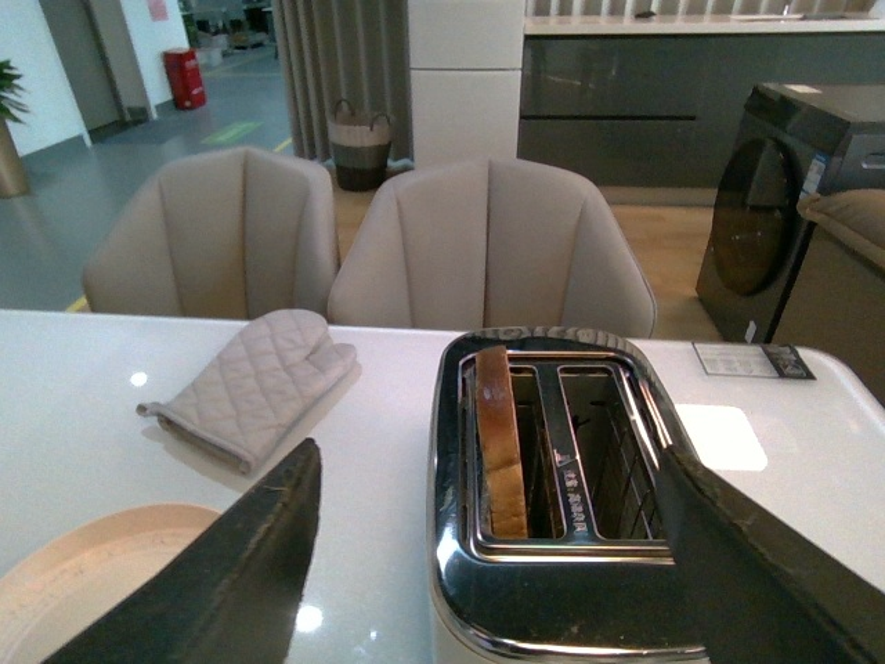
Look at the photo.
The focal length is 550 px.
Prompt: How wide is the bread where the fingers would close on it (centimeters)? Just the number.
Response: 2.1

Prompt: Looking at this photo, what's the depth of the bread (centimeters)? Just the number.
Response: 33.6

